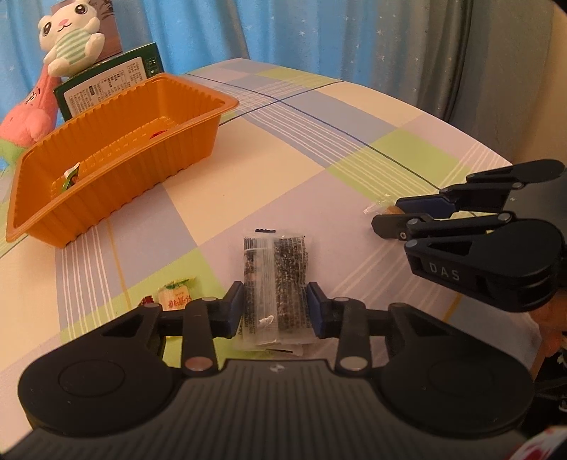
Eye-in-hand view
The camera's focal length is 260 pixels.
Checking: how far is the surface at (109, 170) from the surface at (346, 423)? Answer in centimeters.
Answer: 23.1 cm or so.
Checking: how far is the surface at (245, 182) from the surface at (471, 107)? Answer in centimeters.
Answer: 120.3 cm or so.
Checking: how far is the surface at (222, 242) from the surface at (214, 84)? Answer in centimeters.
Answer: 41.8 cm or so.
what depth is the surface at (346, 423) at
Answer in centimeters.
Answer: Close to 4.0 cm.
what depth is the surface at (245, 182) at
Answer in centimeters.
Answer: It's roughly 25.6 cm from the lens.
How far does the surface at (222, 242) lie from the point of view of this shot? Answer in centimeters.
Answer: That's 20.7 cm.
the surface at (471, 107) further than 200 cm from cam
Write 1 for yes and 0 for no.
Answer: 0
